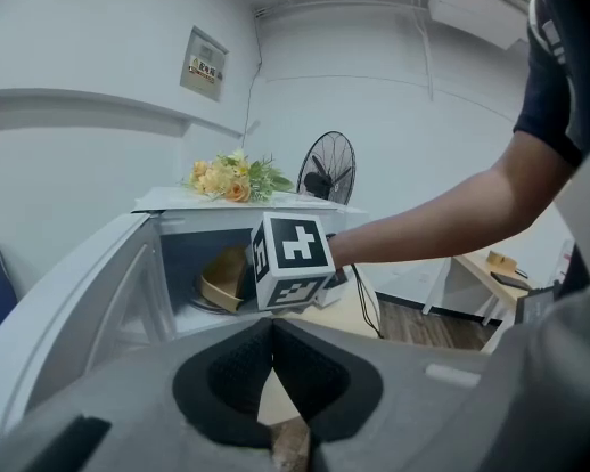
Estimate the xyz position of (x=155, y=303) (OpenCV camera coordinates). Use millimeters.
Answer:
(-157, 79, 151)

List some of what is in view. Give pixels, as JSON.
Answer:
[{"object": "open door", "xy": [56, 311]}]

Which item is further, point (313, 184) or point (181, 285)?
point (313, 184)

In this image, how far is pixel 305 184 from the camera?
4.499 feet

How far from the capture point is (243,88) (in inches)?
54.10

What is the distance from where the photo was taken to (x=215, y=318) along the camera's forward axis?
29.0 centimetres

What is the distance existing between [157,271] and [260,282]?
13.4 centimetres

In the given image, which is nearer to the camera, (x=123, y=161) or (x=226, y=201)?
(x=226, y=201)

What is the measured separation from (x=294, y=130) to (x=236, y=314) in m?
1.741

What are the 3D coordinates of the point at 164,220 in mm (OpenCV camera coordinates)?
(-155, -19, 171)

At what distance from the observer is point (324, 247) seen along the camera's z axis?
0.171m

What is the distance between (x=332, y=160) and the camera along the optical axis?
1.253 meters

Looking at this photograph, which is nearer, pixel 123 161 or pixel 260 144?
pixel 123 161

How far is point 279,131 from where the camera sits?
1597 millimetres

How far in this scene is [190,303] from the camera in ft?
0.987

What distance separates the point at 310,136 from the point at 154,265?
1738 mm

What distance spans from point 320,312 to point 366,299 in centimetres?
17.1

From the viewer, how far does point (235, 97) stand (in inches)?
52.17
